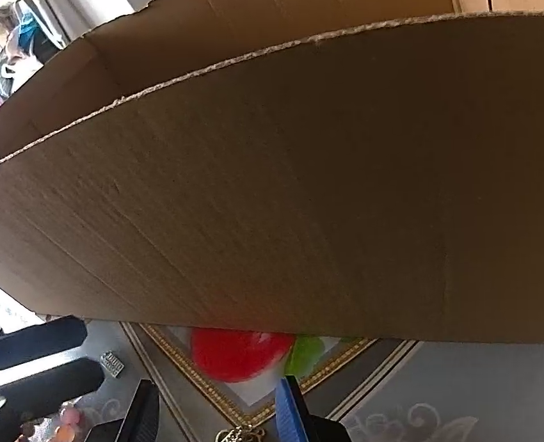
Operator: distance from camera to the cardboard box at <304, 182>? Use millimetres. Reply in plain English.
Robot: Depth: 81 mm.
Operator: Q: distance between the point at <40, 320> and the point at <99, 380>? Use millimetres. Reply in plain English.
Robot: roughly 106 mm
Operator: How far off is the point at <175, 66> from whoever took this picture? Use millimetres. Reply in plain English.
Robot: Approximately 291 mm.
